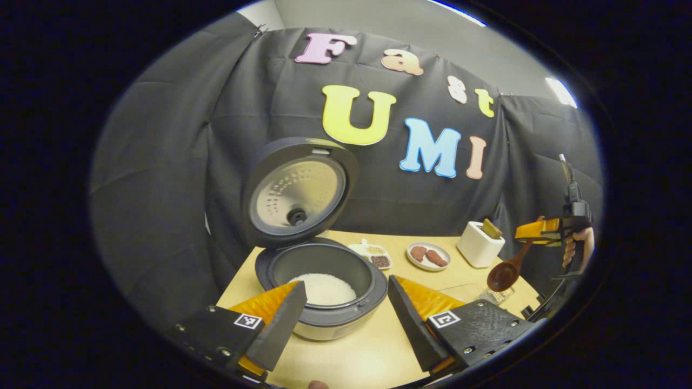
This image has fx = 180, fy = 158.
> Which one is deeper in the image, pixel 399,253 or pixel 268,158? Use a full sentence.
From the camera's viewpoint, the farther of pixel 268,158 and pixel 399,253 is pixel 399,253.
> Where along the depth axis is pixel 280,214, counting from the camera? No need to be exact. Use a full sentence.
The range from the camera to pixel 280,214 is 34 cm.
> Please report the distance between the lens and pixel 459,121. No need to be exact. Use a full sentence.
The distance between the lens and pixel 459,121 is 77 cm.
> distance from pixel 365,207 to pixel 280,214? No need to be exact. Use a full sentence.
Pixel 365,207 and pixel 280,214 are 56 cm apart.
